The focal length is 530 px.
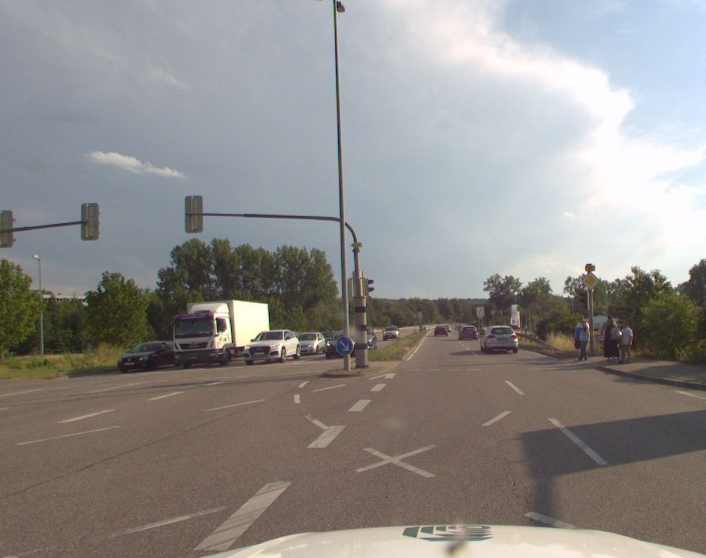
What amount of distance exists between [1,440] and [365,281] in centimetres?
1205

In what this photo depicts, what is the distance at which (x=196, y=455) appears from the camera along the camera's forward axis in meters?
6.75

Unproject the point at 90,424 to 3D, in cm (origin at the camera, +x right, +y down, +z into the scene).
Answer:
(-446, 254, 1003)

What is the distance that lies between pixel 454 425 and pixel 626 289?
21479mm

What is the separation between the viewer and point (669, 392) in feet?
34.0

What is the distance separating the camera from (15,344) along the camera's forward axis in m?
47.0

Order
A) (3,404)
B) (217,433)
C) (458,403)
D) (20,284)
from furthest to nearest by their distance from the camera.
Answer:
1. (20,284)
2. (3,404)
3. (458,403)
4. (217,433)

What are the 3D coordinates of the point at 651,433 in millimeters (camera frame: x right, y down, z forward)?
(4069, 2061, 6585)

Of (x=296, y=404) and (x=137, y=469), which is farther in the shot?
(x=296, y=404)

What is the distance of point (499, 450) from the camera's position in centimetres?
617

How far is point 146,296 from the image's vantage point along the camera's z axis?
64.1 m

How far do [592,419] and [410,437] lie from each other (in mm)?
3052

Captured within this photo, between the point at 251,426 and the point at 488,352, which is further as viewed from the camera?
the point at 488,352

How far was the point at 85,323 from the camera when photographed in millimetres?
58818

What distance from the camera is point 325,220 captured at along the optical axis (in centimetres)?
1967

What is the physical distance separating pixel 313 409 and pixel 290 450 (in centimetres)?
327

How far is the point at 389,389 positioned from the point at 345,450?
6178 mm

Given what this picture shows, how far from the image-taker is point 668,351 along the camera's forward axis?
19.3m

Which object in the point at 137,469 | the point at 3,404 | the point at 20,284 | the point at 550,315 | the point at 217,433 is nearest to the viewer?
the point at 137,469

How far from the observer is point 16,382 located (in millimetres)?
25116

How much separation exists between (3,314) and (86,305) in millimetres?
15211

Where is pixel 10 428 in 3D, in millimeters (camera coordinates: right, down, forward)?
(-5841, 2629, 10299)

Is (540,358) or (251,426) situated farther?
(540,358)
